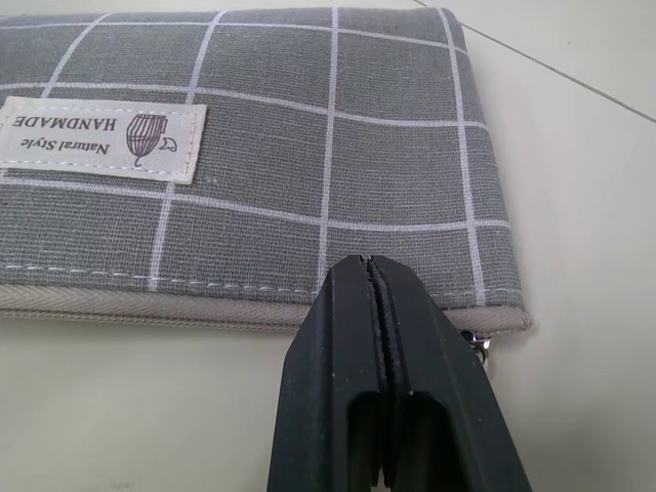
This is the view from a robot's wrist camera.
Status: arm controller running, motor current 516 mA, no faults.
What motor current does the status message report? The status message reports a motor current of 516 mA.
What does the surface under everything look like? It is a smooth, plain off-white surface with a thin dark line across one corner.
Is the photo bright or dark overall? It is bright, with the scene evenly lit.
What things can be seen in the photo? A grey checked zip pouch and a black gripper
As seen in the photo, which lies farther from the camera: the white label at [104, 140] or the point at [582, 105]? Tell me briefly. The point at [582, 105].
